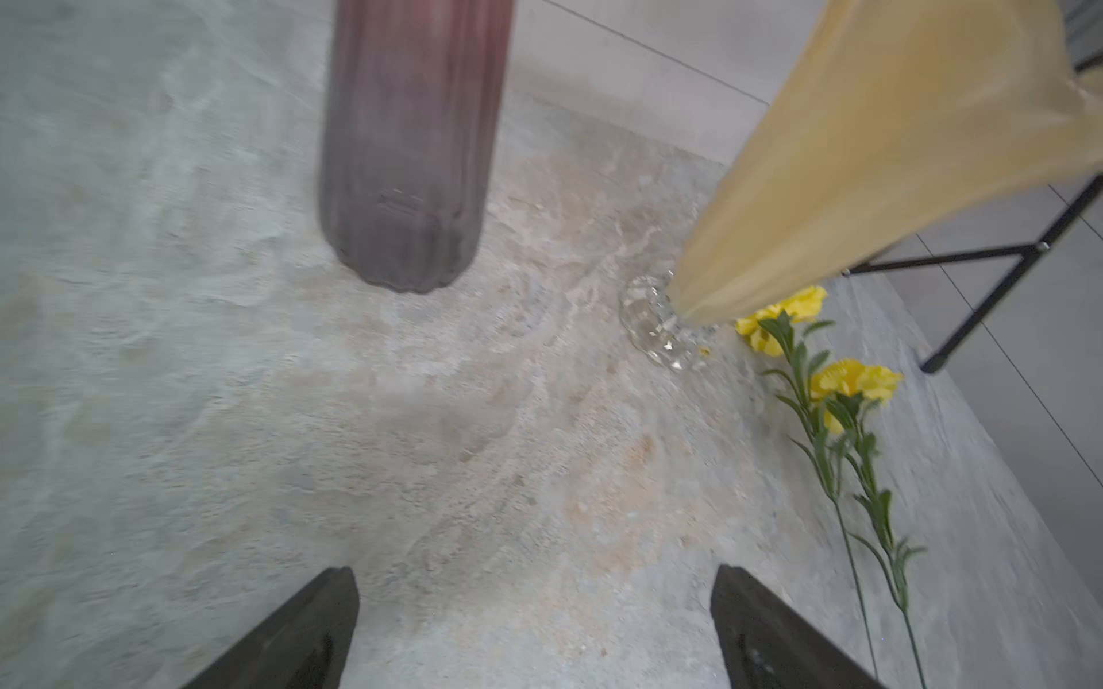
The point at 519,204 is 0 centimetres above the tabletop.
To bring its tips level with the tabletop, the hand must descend 12 centimetres.
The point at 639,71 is 5 centimetres above the tabletop.
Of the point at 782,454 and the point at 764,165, the point at 764,165 is higher.
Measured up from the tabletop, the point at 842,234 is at 14 centimetres.
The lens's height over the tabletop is 22 centimetres.
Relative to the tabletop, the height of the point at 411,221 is 6 centimetres.
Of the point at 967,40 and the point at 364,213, the point at 967,40 is higher.
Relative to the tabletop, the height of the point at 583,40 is 5 centimetres.
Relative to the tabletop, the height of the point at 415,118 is 10 centimetres.
